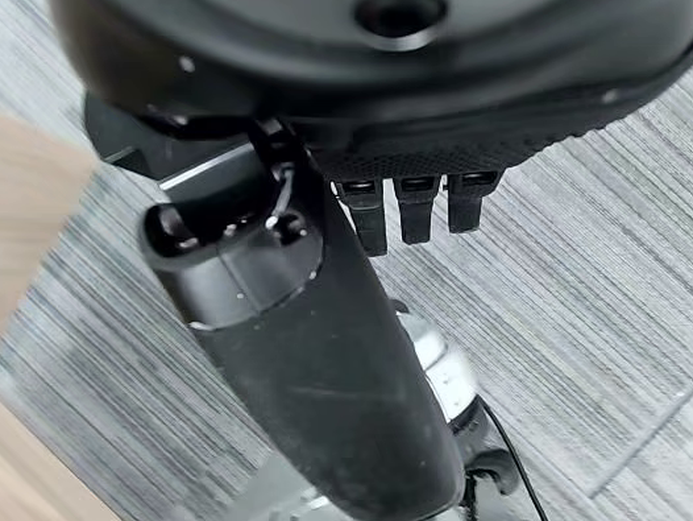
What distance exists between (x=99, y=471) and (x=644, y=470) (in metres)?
0.774

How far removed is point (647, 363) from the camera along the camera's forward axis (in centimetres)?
51.1

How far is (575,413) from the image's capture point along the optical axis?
1.705 ft

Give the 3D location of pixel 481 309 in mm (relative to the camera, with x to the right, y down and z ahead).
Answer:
(188, 68, 539)

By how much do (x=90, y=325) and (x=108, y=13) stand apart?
26.31 inches

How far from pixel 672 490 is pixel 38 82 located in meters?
1.066

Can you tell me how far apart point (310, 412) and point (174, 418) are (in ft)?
1.948

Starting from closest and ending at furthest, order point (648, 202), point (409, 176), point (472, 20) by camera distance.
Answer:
point (472, 20), point (409, 176), point (648, 202)

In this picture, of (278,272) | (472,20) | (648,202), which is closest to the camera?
(472,20)

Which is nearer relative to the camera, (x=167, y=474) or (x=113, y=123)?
(x=113, y=123)

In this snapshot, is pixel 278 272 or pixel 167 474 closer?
pixel 278 272

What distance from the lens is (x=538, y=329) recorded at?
52.9 cm

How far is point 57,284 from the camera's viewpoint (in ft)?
1.986

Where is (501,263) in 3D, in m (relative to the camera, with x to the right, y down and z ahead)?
(0.215, 0.004, 0.539)

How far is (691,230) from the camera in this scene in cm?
50.9

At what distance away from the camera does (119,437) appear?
587 millimetres

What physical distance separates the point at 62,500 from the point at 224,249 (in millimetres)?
683

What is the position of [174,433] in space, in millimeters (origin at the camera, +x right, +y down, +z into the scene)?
(-245, 248, 577)

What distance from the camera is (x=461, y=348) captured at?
0.541 meters

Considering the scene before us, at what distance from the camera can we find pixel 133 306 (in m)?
0.591

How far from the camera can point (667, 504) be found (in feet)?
1.648

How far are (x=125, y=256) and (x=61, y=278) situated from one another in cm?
10.3
